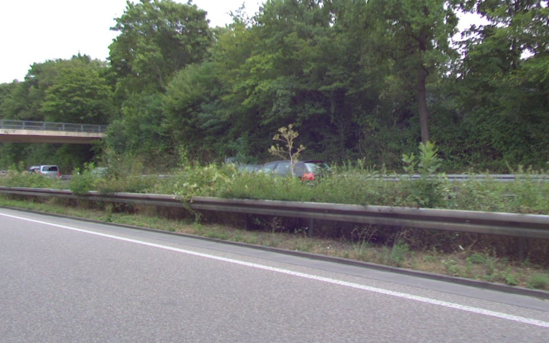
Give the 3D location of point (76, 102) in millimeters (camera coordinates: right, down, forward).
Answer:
(-28415, -9718, 67013)

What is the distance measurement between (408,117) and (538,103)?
11.5 m

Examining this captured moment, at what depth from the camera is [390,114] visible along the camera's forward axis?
97.8 ft

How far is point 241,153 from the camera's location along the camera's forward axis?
35.6 meters

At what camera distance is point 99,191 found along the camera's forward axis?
48.7ft

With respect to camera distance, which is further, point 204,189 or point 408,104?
point 408,104

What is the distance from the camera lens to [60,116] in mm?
63715

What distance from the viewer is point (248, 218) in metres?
10.2

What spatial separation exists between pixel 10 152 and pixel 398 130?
79.2 meters

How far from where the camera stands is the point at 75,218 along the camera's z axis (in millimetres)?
14975

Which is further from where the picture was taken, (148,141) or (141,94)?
(141,94)

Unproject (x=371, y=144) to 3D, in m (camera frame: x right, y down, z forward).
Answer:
(6.57, -1.77, 29.50)

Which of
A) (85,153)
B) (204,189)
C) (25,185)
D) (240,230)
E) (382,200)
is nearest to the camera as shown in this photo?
(382,200)

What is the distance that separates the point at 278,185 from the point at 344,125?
70.3ft

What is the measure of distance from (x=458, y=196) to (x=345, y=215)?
2104 millimetres

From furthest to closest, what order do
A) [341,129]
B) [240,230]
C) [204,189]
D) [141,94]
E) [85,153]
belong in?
[85,153] > [141,94] > [341,129] > [204,189] > [240,230]

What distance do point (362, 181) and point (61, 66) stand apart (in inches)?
3002

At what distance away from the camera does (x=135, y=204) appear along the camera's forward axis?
13821 mm

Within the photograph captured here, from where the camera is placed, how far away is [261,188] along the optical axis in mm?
9684

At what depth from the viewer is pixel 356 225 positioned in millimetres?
7627

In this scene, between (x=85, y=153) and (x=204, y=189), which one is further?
(x=85, y=153)

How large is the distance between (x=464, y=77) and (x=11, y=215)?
22.2 m

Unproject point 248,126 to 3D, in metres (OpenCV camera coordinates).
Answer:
(-2.13, -3.69, 37.78)
